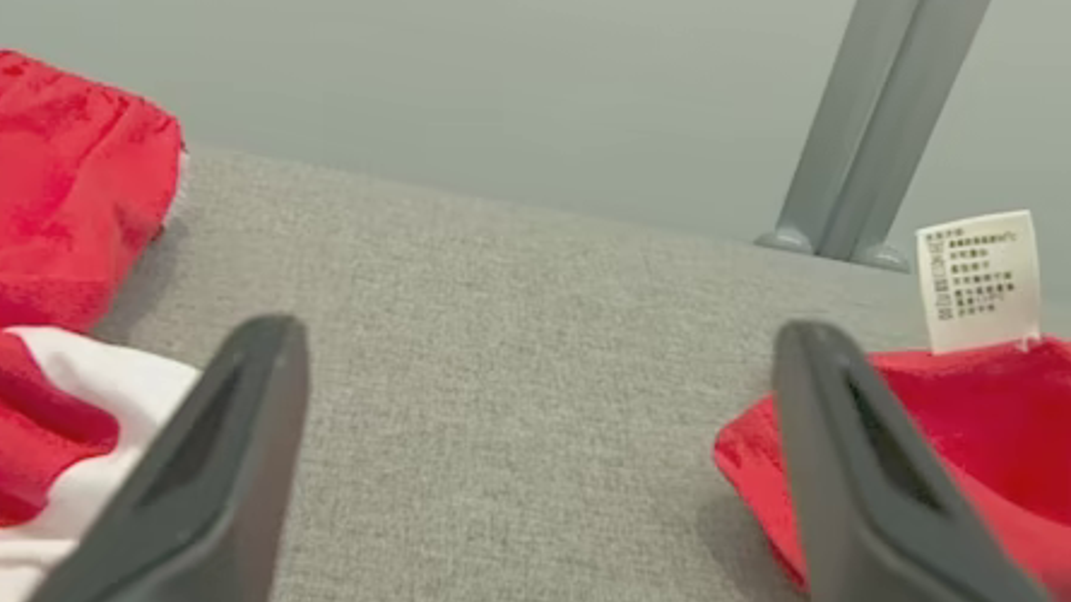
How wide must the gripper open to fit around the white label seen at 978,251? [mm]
Something like 25 mm.
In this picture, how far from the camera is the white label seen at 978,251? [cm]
Somewhere near 26 cm.
